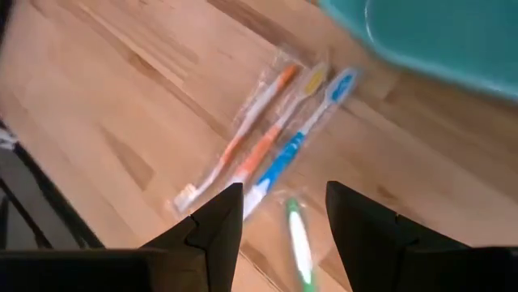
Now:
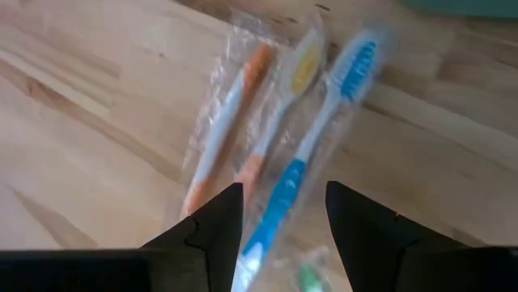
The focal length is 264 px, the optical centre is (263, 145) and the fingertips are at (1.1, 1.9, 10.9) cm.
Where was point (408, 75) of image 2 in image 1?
[368, 95]
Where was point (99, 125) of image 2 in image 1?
[174, 89]
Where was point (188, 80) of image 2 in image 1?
[245, 75]
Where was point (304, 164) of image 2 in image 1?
[304, 136]
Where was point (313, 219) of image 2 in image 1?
[301, 172]
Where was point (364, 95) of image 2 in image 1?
[343, 101]
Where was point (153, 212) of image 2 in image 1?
[202, 154]
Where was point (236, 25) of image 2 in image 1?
[281, 50]
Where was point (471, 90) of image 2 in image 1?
[401, 110]
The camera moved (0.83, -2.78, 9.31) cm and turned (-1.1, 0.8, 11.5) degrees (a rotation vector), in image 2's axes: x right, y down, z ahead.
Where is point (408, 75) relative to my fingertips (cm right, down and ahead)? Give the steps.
In image 1: (368, 95)
Lens distortion: small
With the camera's turn undone = (368, 95) rotated by (1.1, -0.8, -11.5) degrees = (352, 70)
Parallax in x = 352 - 408 = -56 px
Pixels from centre = 352 - 263 = 89 px
Depth = (focal length * move right - pixels from centre * move ahead) / parallax = (264 * 0.83 - 89 * 9.31) / (-56) = (219.12 - 828.59) / (-56) = -609.47 / (-56) = 10.9 cm
Right of the camera = (x - centre x) * depth / focal length = (408 - 263) * 10.9 / 264 = 6.0 cm
Down from the camera = (y - centre y) * depth / focal length = (75 - 145) * 10.9 / 264 = -2.9 cm
Offset = (right, down, depth) - fingertips = (6.0, -2.9, 10.9) - (1.1, 1.9, 10.9) = (4.9, -4.8, 0.0) cm
Between the fingers? no
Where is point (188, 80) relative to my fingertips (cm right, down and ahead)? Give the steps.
In image 1: (245, 75)
Lens distortion: small
With the camera's turn undone = (245, 75) rotated by (1.1, -0.8, -11.5) degrees = (227, 75)
Parallax in x = 227 - 188 = 39 px
Pixels from centre = 227 - 263 = -36 px
Depth = (focal length * move right - pixels from centre * move ahead) / parallax = (264 * 0.83 - (-36) * 9.31) / 39 = (219.12 - (-335.16)) / 39 = 554.28 / 39 = 14.2 cm
Right of the camera = (x - centre x) * depth / focal length = (188 - 263) * 14.2 / 264 = -4.0 cm
Down from the camera = (y - centre y) * depth / focal length = (80 - 145) * 14.2 / 264 = -3.5 cm
Offset = (right, down, depth) - fingertips = (-4.0, -3.5, 14.2) - (1.1, 1.9, 10.9) = (-5.1, -5.4, 3.3) cm
Between the fingers? no
